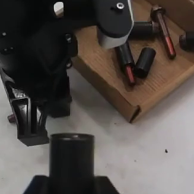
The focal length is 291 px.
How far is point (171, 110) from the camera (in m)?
0.327
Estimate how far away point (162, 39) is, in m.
0.361
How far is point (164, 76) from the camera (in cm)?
34.4
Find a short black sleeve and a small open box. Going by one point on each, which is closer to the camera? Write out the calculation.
Short black sleeve: pixel (144, 61), depth ≈ 33.5 cm
Small open box: pixel (134, 111), depth ≈ 29.7 cm
Depths: 29.7 < 33.5
Answer: small open box
